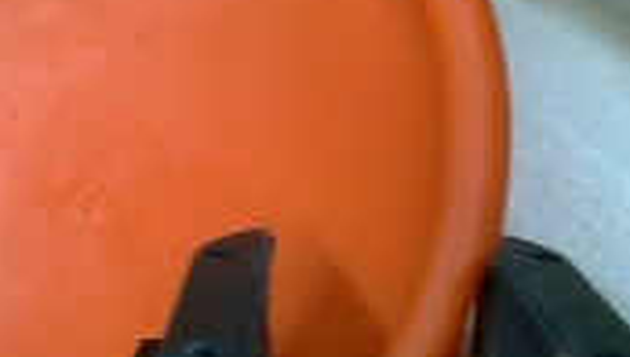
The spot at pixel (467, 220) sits 9.1 centimetres from the camera.
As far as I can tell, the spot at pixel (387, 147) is 10.8 centimetres from the camera.
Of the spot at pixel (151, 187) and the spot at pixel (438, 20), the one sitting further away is the spot at pixel (151, 187).
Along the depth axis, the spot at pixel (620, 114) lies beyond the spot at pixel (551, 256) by 4.1 centimetres.
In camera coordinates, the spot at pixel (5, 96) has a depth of 14.5 centimetres.
